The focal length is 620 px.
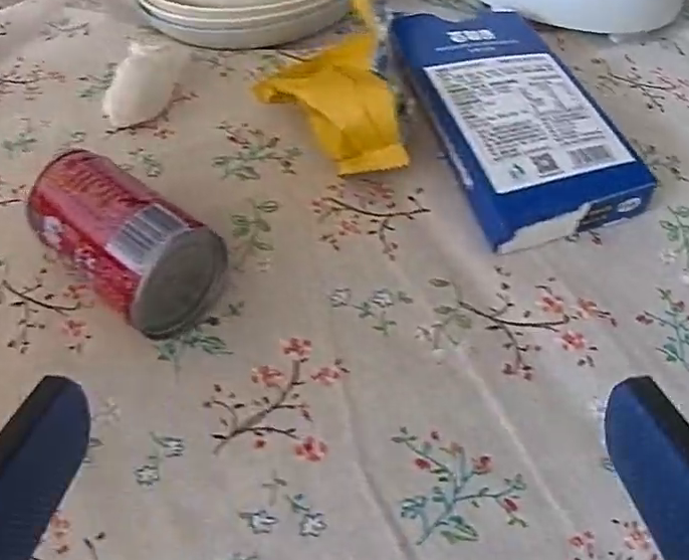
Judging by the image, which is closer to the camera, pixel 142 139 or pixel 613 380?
pixel 613 380

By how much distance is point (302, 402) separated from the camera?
0.24 meters

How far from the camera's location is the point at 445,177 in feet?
1.01

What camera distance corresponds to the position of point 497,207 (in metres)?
0.26

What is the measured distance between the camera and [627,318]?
0.837 ft

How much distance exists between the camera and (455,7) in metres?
0.41

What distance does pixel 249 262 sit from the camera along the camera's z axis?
27.8 cm

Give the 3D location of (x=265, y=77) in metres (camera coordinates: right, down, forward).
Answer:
(-0.048, -0.121, 0.355)

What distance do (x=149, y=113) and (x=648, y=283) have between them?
0.28 meters

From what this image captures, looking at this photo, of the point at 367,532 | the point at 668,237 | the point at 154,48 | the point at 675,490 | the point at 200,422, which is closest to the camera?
the point at 675,490

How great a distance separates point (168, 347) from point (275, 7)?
0.21 meters

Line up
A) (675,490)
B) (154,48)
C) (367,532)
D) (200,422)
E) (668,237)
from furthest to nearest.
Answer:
(154,48)
(668,237)
(200,422)
(367,532)
(675,490)

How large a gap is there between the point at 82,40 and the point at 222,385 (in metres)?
0.29

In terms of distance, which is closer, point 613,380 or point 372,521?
point 372,521

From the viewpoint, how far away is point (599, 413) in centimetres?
23.2

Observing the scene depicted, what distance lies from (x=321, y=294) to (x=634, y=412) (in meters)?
0.18

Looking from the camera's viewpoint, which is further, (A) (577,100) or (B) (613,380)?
(A) (577,100)

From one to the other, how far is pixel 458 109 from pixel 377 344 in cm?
12.7

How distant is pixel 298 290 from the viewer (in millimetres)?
270

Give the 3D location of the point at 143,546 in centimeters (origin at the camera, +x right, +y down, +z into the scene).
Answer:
(-7.2, 9.8, 20.2)

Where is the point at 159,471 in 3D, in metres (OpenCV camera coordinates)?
(-0.070, 0.074, 0.220)

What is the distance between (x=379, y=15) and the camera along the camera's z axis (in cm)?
32.5

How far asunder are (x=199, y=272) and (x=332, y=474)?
95mm
